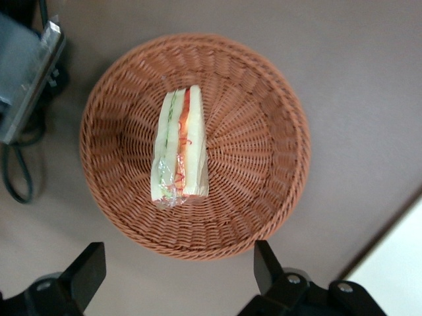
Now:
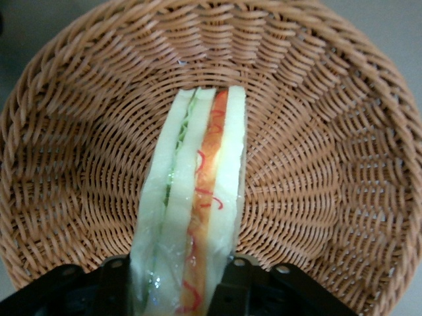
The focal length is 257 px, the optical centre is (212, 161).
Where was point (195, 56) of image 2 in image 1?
[169, 71]
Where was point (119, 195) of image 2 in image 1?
[144, 157]
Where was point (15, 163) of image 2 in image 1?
[91, 145]
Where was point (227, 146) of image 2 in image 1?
[189, 116]
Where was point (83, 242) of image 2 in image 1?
[130, 188]
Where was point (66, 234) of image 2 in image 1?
[120, 183]
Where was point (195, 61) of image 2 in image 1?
[170, 74]
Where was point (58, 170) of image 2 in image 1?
[110, 148]
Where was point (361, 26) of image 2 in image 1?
[261, 33]
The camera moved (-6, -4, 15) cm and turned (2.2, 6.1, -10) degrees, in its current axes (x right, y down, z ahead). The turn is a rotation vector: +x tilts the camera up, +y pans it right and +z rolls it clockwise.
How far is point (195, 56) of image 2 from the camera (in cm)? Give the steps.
Match in image 1: (169, 71)
Lens distortion: small
Without the rotation = (169, 71) rotated by (-2.2, -6.1, 10) degrees = (157, 72)
Disparity in x = 157 − 195 = -38 px
Pixels from centre = 157 − 212 = -55 px
Depth = (focal length × move right − pixels from centre × move ahead) / disparity = (257 × (-6) − (-55) × 15) / (-38) = (-1542 − (-825)) / (-38) = -717 / (-38) = 18.9 cm
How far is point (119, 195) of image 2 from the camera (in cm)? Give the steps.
Match in image 1: (144, 157)
Lens distortion: small
Without the rotation = (144, 157) rotated by (-2.2, -6.1, 10) degrees = (115, 152)
Disparity in y = 152 − 195 = -43 px
Pixels from centre = 152 − 161 = -9 px
Depth = (focal length × move down − pixels from centre × move ahead) / disparity = (257 × (-4) − (-9) × 15) / (-43) = (-1028 − (-135)) / (-43) = -893 / (-43) = 20.8 cm
